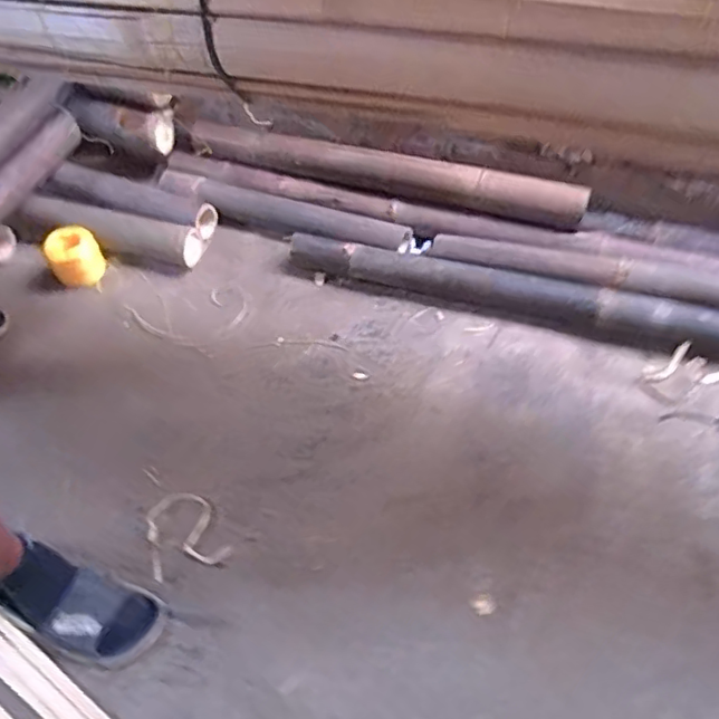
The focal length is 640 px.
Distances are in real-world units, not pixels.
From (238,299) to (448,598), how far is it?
70.1cm

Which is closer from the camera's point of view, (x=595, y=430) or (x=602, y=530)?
(x=602, y=530)

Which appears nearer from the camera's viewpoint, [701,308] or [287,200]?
[701,308]

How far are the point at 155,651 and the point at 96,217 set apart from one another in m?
0.88

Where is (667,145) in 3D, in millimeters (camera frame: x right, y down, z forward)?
(342, -237, 714)

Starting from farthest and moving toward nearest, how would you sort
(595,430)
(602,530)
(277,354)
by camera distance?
(277,354), (595,430), (602,530)

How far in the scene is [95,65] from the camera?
2.801 ft

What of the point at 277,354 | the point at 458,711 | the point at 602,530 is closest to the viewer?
the point at 458,711

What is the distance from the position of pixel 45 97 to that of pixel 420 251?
884 millimetres

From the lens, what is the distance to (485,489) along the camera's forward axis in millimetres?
1000

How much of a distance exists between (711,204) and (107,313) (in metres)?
1.19

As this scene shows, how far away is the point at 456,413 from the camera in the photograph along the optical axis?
1.10m

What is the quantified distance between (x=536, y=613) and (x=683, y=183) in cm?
84.6

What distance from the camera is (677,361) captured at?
111.1cm

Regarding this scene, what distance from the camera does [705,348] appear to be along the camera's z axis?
109.9 centimetres

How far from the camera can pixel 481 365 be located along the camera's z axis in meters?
1.16

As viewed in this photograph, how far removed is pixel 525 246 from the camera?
1.23 meters

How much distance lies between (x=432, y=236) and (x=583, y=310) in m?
0.34

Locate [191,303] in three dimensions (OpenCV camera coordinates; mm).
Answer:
(-338, -113, 1312)

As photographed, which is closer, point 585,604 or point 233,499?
point 585,604

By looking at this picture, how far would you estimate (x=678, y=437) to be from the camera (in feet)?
3.42

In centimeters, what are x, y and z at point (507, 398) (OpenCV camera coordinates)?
(25.7, 6.7, 111.1)

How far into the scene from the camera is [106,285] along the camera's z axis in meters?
1.33
